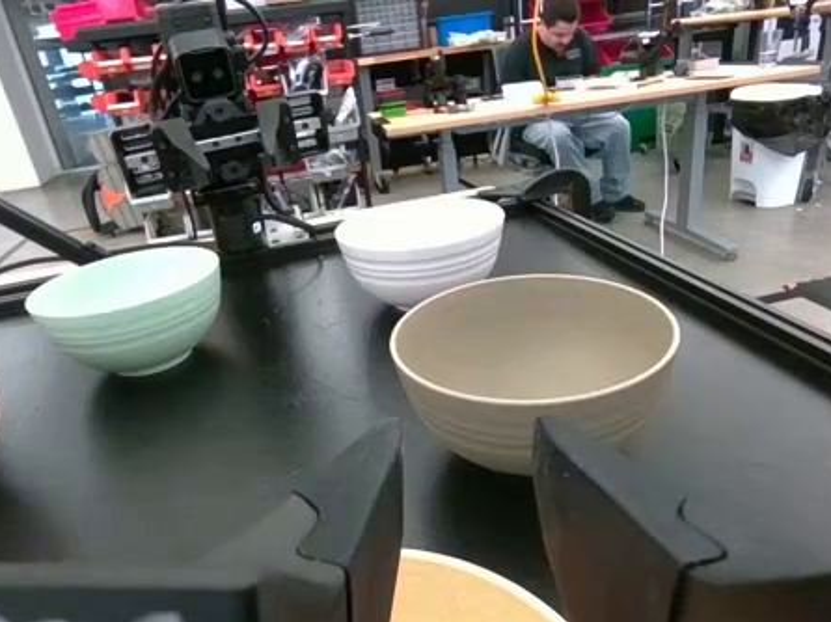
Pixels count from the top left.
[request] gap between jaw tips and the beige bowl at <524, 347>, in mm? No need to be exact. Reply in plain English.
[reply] The beige bowl at <524, 347> is located 289 mm from the end effector's fingertips.
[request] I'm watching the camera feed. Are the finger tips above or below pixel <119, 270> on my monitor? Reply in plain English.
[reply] In the shot, the finger tips are below pixel <119, 270>.
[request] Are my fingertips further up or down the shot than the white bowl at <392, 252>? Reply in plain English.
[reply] The fingertips are further down in the shot.
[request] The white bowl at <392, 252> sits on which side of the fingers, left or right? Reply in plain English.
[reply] Relative to the gripper, the white bowl at <392, 252> is on the left.
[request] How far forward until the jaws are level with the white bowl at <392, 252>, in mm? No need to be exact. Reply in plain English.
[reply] The approach-axis offset between the TCP and the white bowl at <392, 252> is 381 mm.
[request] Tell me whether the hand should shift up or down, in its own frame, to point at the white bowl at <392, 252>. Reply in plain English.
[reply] For pointing at the white bowl at <392, 252>, the required vertical shift in the gripper frame is down.
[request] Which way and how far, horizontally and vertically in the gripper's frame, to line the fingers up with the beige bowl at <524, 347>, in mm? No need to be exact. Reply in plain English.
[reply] The sideways and vertical offset from the gripper's axis to the beige bowl at <524, 347> is 64 mm to the right and 87 mm down.
